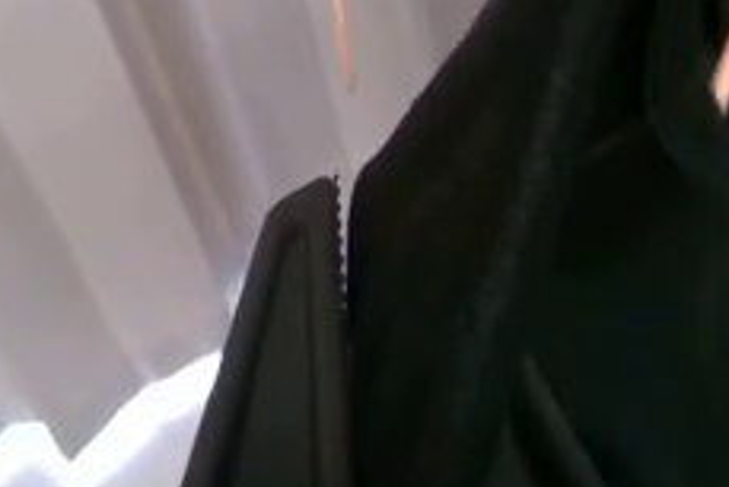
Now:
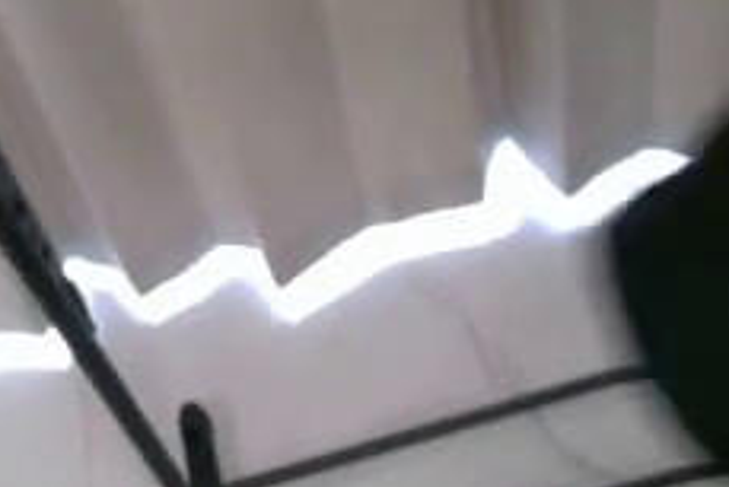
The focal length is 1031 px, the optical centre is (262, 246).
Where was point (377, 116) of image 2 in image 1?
[128, 292]
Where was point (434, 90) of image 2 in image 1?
[175, 259]
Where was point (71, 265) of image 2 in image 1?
out of view
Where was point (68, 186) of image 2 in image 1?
out of view
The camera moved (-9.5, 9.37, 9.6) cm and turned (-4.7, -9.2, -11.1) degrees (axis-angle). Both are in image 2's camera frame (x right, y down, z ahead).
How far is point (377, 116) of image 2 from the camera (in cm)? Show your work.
Same point in image 1: (128, 292)
Lens distortion: small
With the camera's turn undone = (128, 292) rotated by (4.7, 9.2, 11.1) degrees = (295, 197)
Disparity in x = 295 - 377 = -82 px
Pixels from centre = 295 - 262 = 33 px
Depth = (focal length × move right - pixels from centre × move ahead) / disparity = (1031 × (-9.5) - 33 × 9.6) / (-82) = (-9794.5 - 316.8) / (-82) = -10111.3 / (-82) = 123.3 cm
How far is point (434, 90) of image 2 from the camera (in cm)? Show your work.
Same point in image 1: (175, 259)
Lens distortion: small
With the camera's turn undone = (175, 259) rotated by (4.7, 9.2, 11.1) degrees = (347, 174)
Disparity in x = 347 - 434 = -87 px
Pixels from centre = 347 - 262 = 85 px
Depth = (focal length × move right - pixels from centre × move ahead) / disparity = (1031 × (-9.5) - 85 × 9.6) / (-87) = (-9794.5 - 816) / (-87) = -10610.5 / (-87) = 122.0 cm
